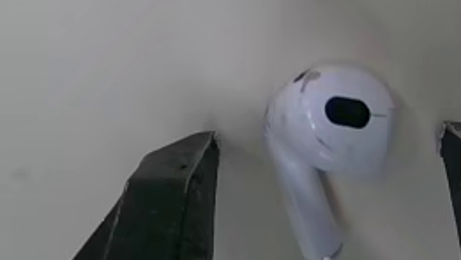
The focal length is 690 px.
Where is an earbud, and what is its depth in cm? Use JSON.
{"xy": [331, 119], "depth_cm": 9.7}
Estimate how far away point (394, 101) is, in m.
0.100
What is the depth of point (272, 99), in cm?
10.1
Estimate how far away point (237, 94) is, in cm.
10.1
